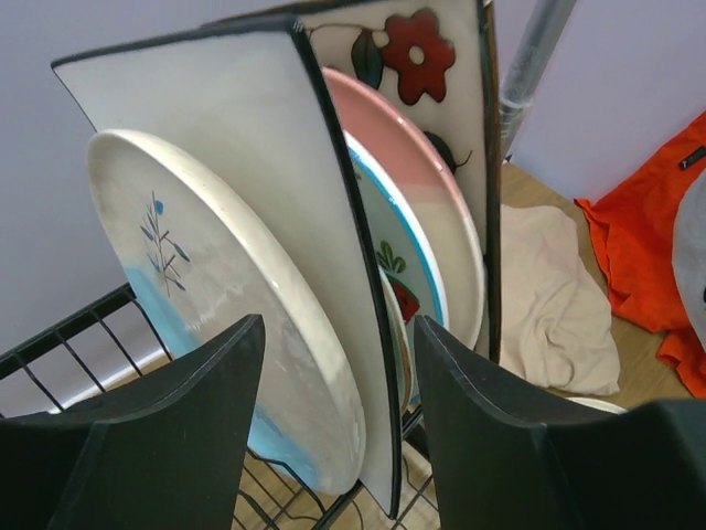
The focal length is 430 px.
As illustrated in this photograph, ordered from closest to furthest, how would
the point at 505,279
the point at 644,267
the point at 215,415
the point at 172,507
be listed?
the point at 172,507, the point at 215,415, the point at 505,279, the point at 644,267

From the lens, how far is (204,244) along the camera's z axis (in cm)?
17.6

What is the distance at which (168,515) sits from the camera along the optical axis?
0.08 meters

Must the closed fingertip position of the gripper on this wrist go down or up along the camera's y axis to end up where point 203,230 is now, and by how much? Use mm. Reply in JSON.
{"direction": "up", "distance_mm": 34}

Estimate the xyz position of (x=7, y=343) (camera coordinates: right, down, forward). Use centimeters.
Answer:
(-32.1, 6.8, 39.3)

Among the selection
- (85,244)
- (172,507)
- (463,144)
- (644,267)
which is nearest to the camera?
(172,507)

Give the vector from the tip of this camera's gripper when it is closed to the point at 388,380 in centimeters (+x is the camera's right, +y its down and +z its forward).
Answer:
(1.9, 2.2, 1.2)

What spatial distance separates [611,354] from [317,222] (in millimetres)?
564

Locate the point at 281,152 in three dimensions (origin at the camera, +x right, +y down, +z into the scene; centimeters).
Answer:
(-2.3, -3.7, 13.5)

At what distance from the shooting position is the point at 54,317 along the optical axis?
0.41 m

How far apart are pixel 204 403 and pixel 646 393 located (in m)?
0.63

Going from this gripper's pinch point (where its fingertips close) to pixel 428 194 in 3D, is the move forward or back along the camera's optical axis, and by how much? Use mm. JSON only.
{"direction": "forward", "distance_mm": 46}

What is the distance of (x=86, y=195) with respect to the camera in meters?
0.36

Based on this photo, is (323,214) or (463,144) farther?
(463,144)

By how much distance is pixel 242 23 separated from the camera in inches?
4.64

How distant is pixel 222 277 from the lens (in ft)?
0.59

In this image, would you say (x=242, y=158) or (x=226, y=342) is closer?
(x=226, y=342)

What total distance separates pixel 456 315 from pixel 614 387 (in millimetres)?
446

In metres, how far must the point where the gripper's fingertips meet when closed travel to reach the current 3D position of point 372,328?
0.01

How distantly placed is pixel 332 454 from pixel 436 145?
0.493 feet

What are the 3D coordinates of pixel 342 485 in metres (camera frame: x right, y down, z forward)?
(-0.006, 0.101, 0.202)

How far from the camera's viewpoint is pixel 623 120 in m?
0.70

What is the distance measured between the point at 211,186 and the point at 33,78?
232 mm

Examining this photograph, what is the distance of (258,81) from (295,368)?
10.4 cm

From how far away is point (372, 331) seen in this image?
15.2cm

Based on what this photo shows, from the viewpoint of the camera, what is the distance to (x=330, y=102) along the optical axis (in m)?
0.11

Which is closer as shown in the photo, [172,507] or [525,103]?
[172,507]
